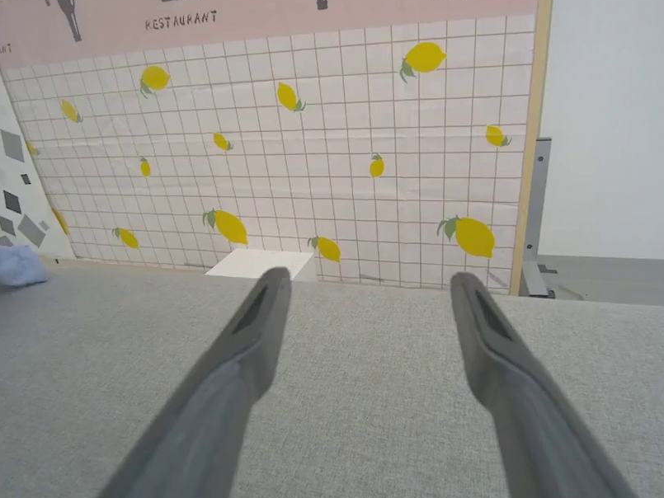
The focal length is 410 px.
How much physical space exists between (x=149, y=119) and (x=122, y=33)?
185 millimetres

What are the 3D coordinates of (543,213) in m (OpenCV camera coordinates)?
(0.502, -0.086, 0.936)

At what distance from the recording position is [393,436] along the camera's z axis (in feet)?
0.765

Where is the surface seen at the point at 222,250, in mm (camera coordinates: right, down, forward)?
(-283, 2, 1076)

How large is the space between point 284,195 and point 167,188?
1.055 ft

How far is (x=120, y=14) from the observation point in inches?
34.01

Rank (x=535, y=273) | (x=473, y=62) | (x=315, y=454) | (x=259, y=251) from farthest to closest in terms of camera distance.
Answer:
(x=259, y=251), (x=535, y=273), (x=473, y=62), (x=315, y=454)

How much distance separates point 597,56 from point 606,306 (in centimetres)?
66.8

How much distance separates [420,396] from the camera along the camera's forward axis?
258 mm

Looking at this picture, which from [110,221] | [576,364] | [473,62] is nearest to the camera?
[576,364]

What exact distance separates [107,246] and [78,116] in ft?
1.212

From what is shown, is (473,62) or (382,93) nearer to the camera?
(473,62)

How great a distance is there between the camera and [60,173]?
1133 mm

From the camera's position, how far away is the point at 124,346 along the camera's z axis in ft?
1.134

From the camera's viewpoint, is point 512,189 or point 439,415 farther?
point 512,189

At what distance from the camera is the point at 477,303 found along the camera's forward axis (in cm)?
9.1

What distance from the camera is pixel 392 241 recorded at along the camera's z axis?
2.960 feet

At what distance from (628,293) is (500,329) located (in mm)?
1054

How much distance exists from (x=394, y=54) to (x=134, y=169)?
705mm

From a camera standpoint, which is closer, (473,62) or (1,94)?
(473,62)

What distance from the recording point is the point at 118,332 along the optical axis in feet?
1.203

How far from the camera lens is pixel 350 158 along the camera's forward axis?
33.41 inches

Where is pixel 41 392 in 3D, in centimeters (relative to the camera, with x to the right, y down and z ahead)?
(-21.1, 10.4, 30.4)
